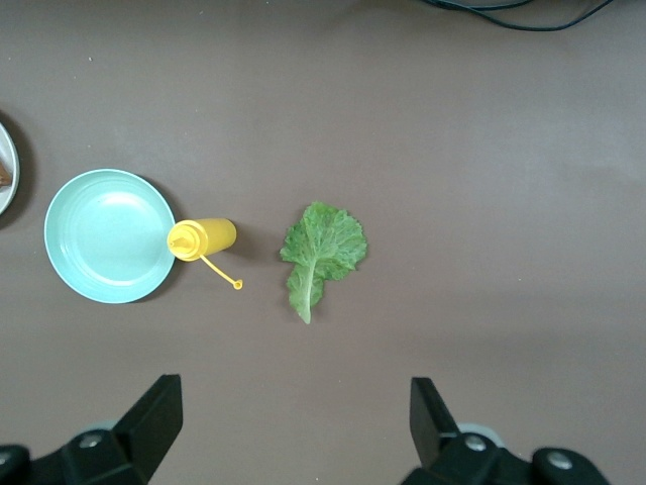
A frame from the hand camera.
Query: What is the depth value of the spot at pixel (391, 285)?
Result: 59.3 centimetres
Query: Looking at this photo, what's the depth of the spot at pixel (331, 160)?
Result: 57.7 centimetres
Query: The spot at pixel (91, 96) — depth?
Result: 57.6 centimetres
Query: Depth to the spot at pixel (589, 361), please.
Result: 59.5 centimetres
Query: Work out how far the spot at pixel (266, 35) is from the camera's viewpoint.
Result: 56.1 centimetres
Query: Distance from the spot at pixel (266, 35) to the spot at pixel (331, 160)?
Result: 20.1 centimetres
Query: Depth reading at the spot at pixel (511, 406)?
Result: 60.5 centimetres
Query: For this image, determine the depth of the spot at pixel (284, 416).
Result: 61.7 centimetres
